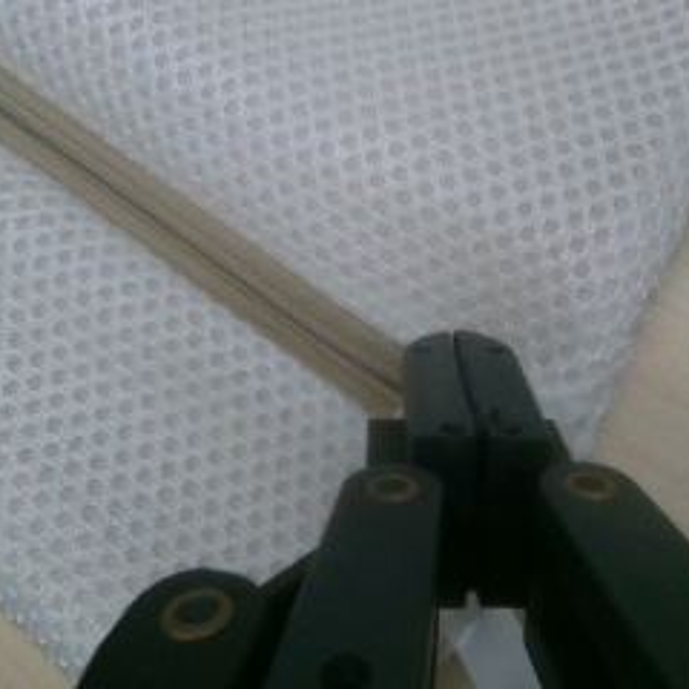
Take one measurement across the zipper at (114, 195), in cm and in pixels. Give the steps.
True size ≈ 1.3 cm
Edge pixels: (102, 212), (137, 164)
Size in pixels = √((137 − 102)² + (212 − 164)²) = 59 px
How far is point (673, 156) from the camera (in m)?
0.113
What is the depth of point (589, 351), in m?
0.096
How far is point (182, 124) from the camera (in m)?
0.127
